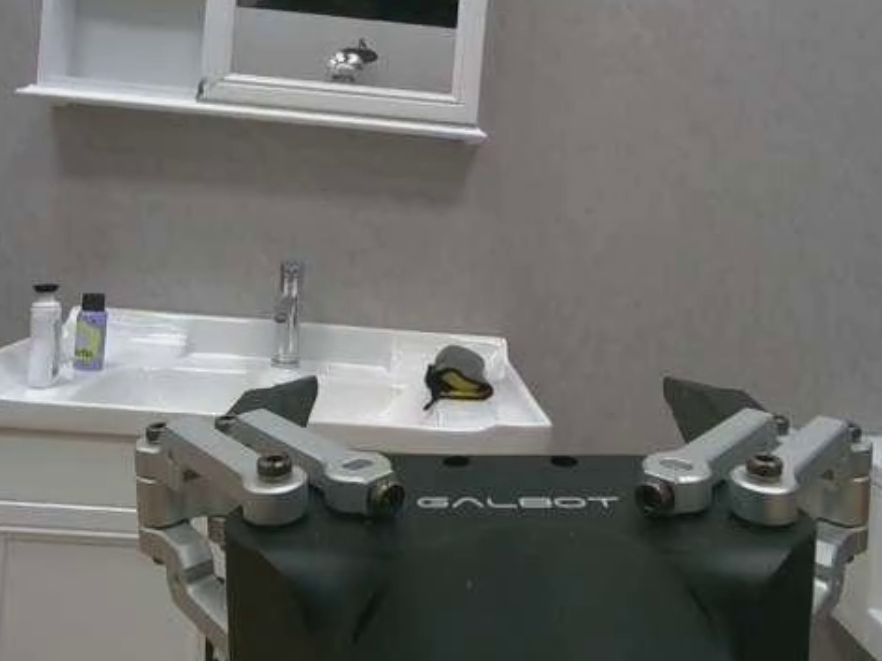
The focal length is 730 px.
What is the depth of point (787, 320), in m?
1.453
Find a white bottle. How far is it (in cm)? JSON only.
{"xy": [45, 337], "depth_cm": 104.7}
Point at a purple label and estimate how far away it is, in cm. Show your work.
Location: (88, 333)
Endpoints: (87, 371), (91, 313)
Size in the image = √((91 − 87)² + (371 − 313)²) = 58 px
Actual size ≈ 9.3 cm
Distance = focal length × actual size ÷ size in the image = 730 × 9.3 ÷ 58 = 117.1 cm
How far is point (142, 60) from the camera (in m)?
1.347
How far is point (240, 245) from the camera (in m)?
1.377
